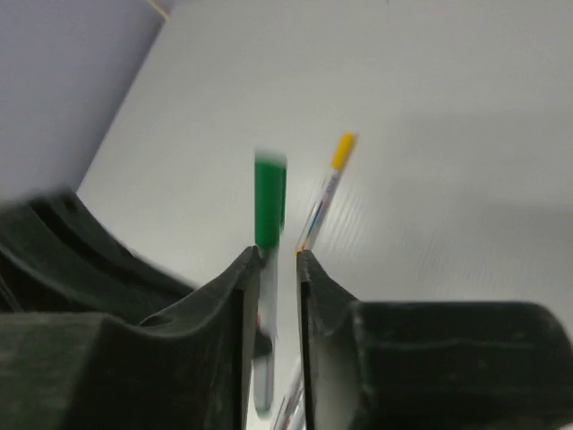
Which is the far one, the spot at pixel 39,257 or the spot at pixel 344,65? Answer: the spot at pixel 344,65
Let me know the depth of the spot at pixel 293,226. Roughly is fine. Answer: 38 cm
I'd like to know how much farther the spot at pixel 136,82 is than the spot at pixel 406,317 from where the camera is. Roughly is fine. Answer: 64 cm
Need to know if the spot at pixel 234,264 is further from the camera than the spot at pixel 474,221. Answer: nope
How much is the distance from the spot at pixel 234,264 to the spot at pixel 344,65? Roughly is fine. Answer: 36 cm
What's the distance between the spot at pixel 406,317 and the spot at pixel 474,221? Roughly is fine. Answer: 29 cm
